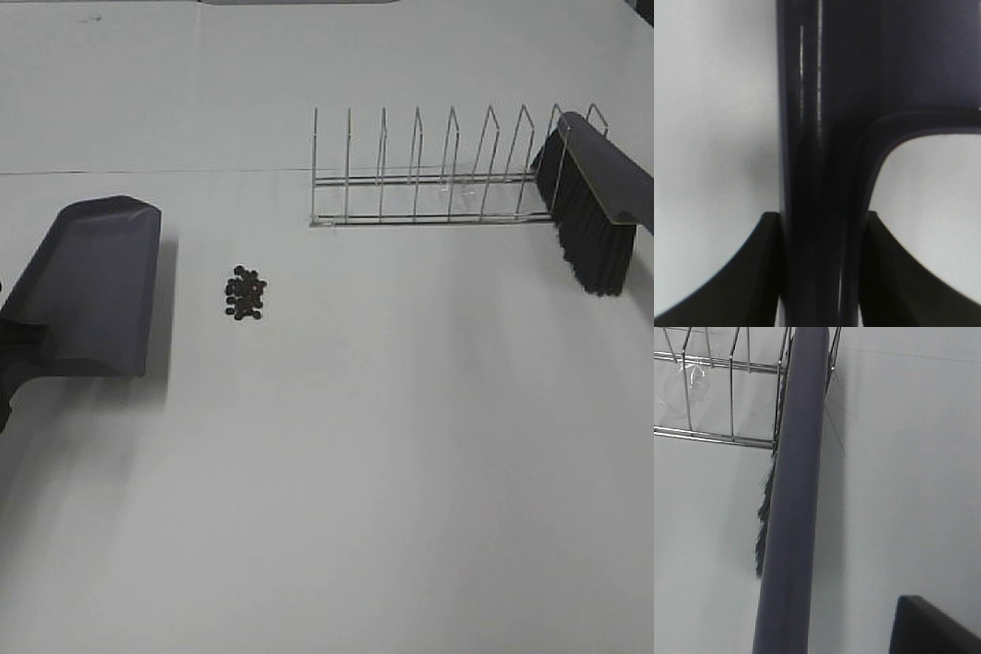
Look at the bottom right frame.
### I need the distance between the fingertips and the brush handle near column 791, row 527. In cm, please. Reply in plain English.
Measured at the fingertips, my distance to the brush handle near column 791, row 527 is 16.0 cm.

